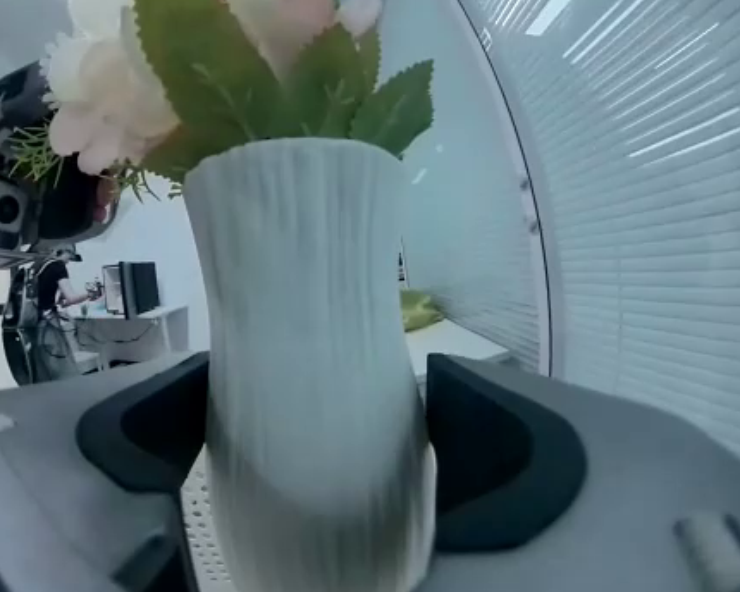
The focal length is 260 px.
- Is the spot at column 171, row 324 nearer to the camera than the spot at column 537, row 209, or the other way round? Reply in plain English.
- That's the spot at column 537, row 209.
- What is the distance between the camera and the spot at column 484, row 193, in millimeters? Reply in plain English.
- I'd estimate 694 mm.
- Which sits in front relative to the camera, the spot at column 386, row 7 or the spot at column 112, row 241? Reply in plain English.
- The spot at column 386, row 7 is in front.
